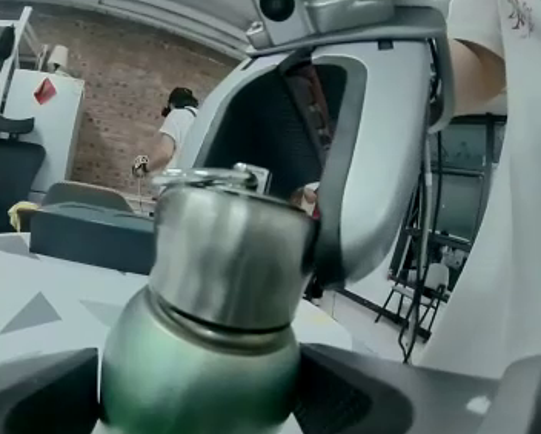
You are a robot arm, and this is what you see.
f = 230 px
measured depth of the point at x=25, y=225: 722mm
the green steel travel cup at x=199, y=371 distance from viewpoint: 47mm
